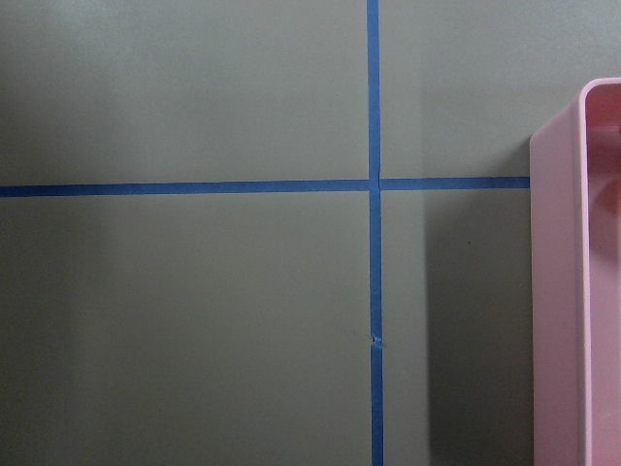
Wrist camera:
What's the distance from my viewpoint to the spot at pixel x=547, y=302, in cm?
34.0 centimetres.
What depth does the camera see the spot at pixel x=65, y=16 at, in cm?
The spot at pixel x=65, y=16 sits about 40.6 centimetres away.
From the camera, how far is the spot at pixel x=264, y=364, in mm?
Around 396 millimetres.
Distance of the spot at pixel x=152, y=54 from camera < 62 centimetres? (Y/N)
Y
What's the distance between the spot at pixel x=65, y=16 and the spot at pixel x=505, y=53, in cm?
My estimate is 38.8 centimetres.
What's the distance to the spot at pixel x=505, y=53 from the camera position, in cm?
It's 37.8 centimetres away.
